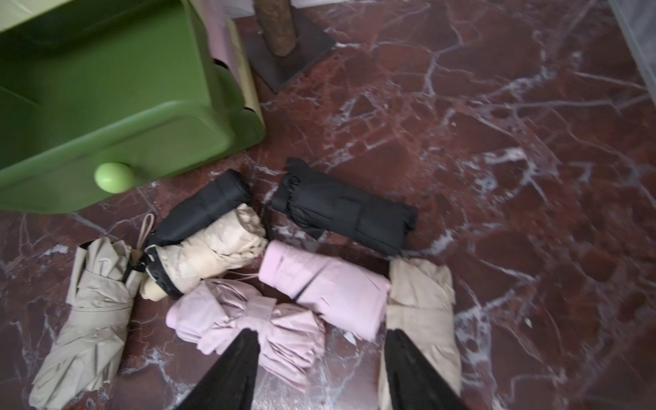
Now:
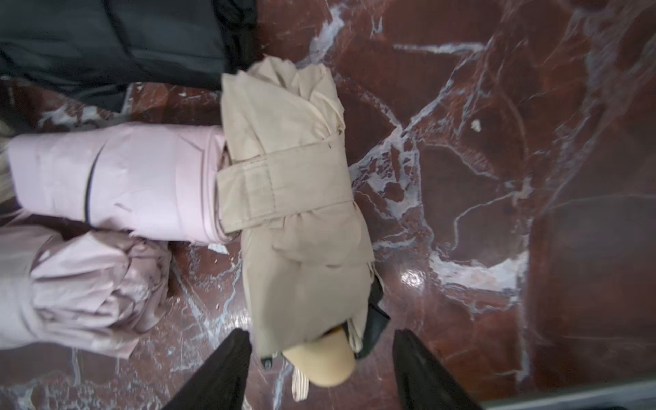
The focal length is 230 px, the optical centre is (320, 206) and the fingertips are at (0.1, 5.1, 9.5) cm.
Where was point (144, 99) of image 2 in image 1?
[332, 238]
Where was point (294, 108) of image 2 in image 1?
[436, 290]
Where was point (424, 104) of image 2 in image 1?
[495, 297]
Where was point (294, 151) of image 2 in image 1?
[432, 310]
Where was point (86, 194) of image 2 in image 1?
[305, 286]
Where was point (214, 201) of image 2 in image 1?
[379, 318]
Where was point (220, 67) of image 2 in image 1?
[396, 252]
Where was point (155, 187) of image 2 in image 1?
[348, 298]
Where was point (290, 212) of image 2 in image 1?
[425, 342]
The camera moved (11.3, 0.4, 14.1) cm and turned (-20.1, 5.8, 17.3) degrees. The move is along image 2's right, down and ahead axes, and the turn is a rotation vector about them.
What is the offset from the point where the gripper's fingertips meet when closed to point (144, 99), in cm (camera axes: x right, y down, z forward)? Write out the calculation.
In image 1: (332, 238)
Lens distortion: small
Without the rotation = (332, 238) rotated by (20.1, -5.8, -17.3) degrees = (306, 156)
Parallax in x = 306 − 144 = 162 px
Pixels from centre = 306 − 320 = -14 px
Depth = (focal length × move right − pixels from centre × move ahead) ÷ parallax = (230 × 11.3 − (-14) × 14.1) ÷ 162 = (2599 − (-197.4)) ÷ 162 = 2796.4 ÷ 162 = 17.3 cm
Right of the camera ≈ -13.3 cm
Down from the camera ≈ -7.5 cm
From the fingertips = (right, down, depth) − fingertips = (-13.3, -7.5, 17.3) − (0.1, 5.1, 9.5) = (-13.4, -12.6, 7.8) cm
Is that point where the fingertips would close? no
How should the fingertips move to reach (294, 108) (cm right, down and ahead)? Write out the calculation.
In image 1: (436, 290)
Lens distortion: small
Without the rotation = (436, 290) rotated by (20.1, -5.8, -17.3) degrees = (411, 174)
Parallax in x = 411 − 294 = 117 px
Pixels from centre = 411 − 320 = 91 px
Depth = (focal length × move right − pixels from centre × move ahead) ÷ parallax = (230 × 11.3 − 91 × 14.1) ÷ 117 = (2599 − 1283.1) ÷ 117 = 1315.9 ÷ 117 = 11.2 cm
Right of the camera ≈ -1.3 cm
Down from the camera ≈ -4.5 cm
From the fingertips = (right, down, depth) − fingertips = (-1.3, -4.5, 11.2) − (0.1, 5.1, 9.5) = (-1.4, -9.6, 1.7) cm
Is that point where the fingertips would close? no
